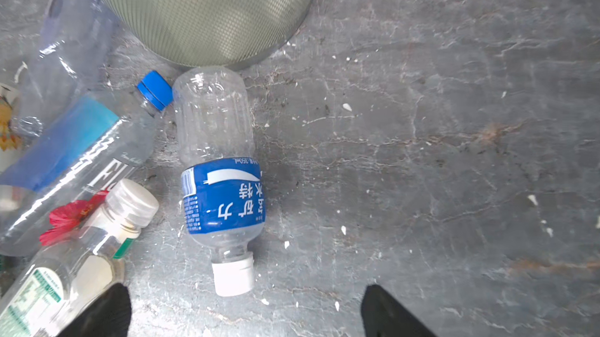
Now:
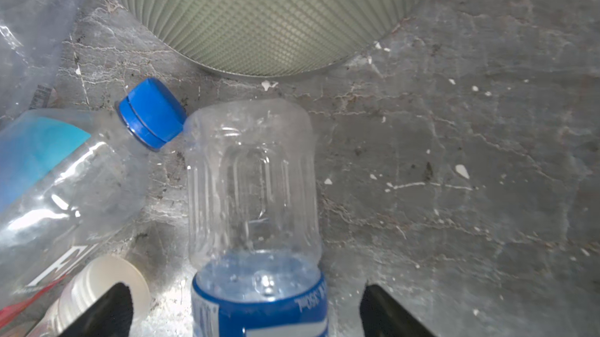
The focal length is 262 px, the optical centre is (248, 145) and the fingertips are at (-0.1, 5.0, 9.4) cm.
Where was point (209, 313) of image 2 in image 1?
[189, 174]
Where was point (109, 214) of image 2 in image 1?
[133, 145]
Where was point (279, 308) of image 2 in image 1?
[225, 161]
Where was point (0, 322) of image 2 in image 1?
[73, 217]
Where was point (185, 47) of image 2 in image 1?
[171, 54]
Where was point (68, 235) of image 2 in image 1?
[111, 154]
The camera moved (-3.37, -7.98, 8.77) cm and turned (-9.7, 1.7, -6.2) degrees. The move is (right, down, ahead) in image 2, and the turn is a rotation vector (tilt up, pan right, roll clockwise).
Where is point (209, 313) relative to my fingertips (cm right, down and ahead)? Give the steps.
In image 1: (189, 174)
Lens distortion: small
With the camera's turn undone = (189, 174) rotated by (9.7, -1.7, 6.2) degrees = (181, 123)
Shift in y = 123 - 313 = -190 px
Pixels from centre = 123 - 145 = -22 px
Depth = (focal length × move down - pixels from centre × move ahead) / shift = (262 × (-7.98) - (-22) × 8.77) / (-190) = (-2090.76 - (-192.94)) / (-190) = -1897.82 / (-190) = 10.0 cm
Right of the camera ≈ -1.4 cm
Down from the camera ≈ 6.0 cm
Offset = (right, down, depth) - fingertips = (-1.4, 6.0, 10.0) - (-0.1, 5.0, 9.4) = (-1.3, 1.0, 0.6) cm
Between the fingers? maybe
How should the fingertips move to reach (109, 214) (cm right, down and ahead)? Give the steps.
In image 1: (133, 145)
Lens distortion: small
With the camera's turn undone = (133, 145) rotated by (9.7, -1.7, 6.2) degrees = (124, 87)
Shift in y = 87 - 214 = -127 px
Pixels from centre = 87 - 145 = -58 px
Depth = (focal length × move down - pixels from centre × move ahead) / shift = (262 × (-7.98) - (-58) × 8.77) / (-127) = (-2090.76 - (-508.66)) / (-127) = -1582.1 / (-127) = 12.5 cm
Right of the camera ≈ -6.6 cm
Down from the camera ≈ 3.0 cm
Offset = (right, down, depth) - fingertips = (-6.6, 3.0, 12.5) - (-0.1, 5.0, 9.4) = (-6.5, -2.0, 3.1) cm
Between the fingers? no
